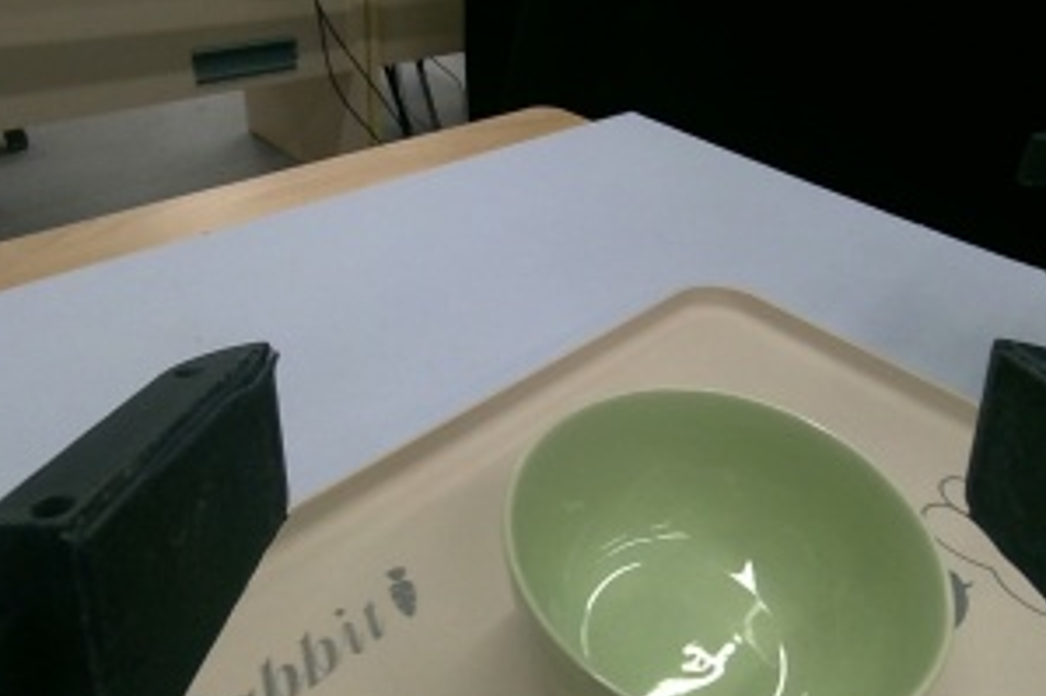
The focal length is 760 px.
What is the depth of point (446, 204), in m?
0.499
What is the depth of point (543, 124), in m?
0.688
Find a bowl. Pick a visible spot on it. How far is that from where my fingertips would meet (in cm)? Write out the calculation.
Where the fingertips would meet: at (611, 372), depth ≈ 11.2 cm
Bowl: at (729, 568), depth ≈ 26.1 cm
Ahead = object depth - fingertip depth = 26.1 - 11.2 = 14.9 cm
Right of the fingertips ≈ 5.5 cm
Down from the fingertips ≈ 7.7 cm
Straight-line distance = √(ahead² + right² + down²) = √(14.9² + 5.5² + 7.7²) = 17.7 cm
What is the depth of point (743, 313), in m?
0.414
